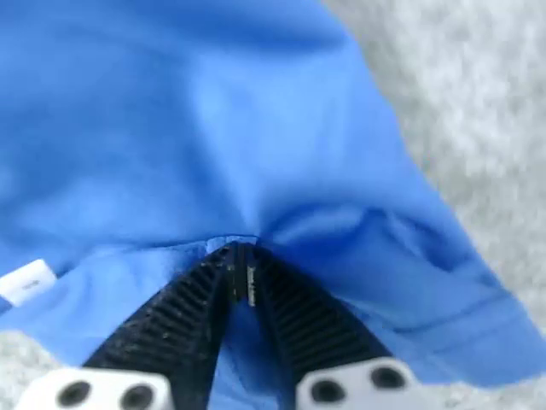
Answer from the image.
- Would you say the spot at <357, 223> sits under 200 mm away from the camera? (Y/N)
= Y
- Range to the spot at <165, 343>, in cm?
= 8.8
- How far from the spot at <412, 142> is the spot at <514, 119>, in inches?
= 1.0
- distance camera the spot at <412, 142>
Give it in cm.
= 11.0
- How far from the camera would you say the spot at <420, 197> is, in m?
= 0.114
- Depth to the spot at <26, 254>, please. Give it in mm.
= 137
